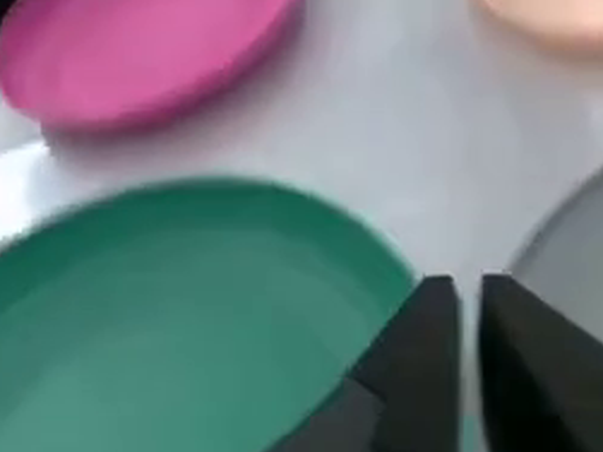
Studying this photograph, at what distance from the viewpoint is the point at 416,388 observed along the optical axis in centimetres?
7.1

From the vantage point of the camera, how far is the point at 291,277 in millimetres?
306

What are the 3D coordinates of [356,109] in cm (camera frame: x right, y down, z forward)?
(2.8, -5.7, 38.1)

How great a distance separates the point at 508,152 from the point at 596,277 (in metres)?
0.095

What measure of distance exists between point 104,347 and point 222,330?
51mm

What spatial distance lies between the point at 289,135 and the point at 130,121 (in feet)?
0.298

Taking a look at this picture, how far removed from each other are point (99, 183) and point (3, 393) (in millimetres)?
126

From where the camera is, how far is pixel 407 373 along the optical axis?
0.244ft

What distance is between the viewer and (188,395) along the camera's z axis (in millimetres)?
299

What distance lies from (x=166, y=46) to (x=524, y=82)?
213 millimetres

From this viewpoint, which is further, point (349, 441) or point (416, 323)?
point (416, 323)

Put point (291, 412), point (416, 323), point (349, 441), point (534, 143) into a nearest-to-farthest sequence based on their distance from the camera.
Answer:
point (349, 441), point (416, 323), point (291, 412), point (534, 143)

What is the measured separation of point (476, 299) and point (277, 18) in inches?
8.31

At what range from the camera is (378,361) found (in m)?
0.077

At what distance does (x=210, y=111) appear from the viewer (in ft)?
1.382

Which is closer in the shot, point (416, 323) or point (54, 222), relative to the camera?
point (416, 323)

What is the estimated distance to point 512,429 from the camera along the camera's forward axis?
0.080 m

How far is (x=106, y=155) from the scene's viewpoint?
0.427m

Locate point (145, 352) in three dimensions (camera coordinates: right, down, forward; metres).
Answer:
(-0.061, 0.050, 0.318)

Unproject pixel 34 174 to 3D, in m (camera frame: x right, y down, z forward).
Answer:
(-0.143, -0.029, 0.439)

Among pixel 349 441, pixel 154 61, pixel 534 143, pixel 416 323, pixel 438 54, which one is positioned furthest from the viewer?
pixel 154 61

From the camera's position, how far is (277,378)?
0.289 metres

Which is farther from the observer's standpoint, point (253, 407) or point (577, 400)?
point (253, 407)
